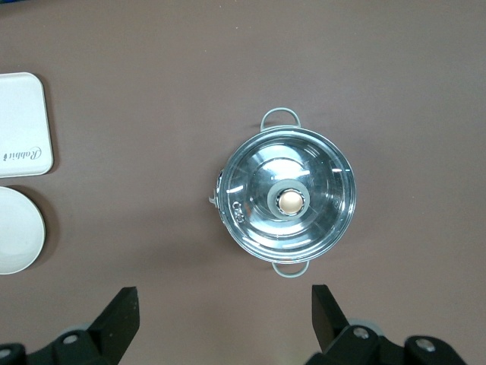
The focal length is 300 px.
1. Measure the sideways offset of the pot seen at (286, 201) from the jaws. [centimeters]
8.0cm right
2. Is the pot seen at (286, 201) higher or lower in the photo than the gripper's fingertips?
higher
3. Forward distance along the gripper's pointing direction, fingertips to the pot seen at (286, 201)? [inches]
11.9in
